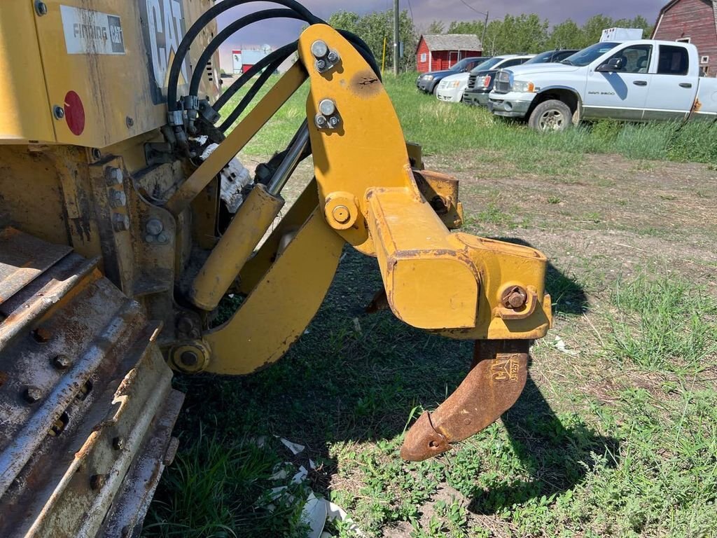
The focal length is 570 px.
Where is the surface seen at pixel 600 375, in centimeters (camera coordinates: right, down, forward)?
(133, 59, 314)

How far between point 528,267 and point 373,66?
963 mm

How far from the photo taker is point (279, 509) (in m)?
2.10

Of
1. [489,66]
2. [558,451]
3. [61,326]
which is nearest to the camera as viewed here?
[61,326]

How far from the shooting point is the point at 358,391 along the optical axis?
2.89 meters

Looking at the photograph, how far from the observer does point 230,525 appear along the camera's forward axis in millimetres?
2039

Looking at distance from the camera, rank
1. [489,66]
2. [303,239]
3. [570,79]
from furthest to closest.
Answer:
[489,66] → [570,79] → [303,239]

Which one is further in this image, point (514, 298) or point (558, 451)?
point (558, 451)

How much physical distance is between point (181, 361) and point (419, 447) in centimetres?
99

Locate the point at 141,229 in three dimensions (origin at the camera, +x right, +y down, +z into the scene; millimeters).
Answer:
(-768, -140, 2018)

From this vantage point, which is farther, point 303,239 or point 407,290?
point 303,239

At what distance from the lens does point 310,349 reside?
127 inches

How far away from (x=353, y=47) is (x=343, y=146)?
0.38m

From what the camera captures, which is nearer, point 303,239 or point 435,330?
point 435,330

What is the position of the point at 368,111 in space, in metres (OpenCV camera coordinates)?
(0.03, -0.53, 1.91)

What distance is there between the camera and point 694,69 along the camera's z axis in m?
10.3

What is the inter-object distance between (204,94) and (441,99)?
13046mm

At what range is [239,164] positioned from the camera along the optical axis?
13.7 ft

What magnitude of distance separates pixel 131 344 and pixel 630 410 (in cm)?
234

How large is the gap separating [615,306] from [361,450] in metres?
2.28

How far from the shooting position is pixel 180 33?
266 cm

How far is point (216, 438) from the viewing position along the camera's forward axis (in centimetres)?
243

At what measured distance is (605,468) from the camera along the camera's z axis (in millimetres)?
2379
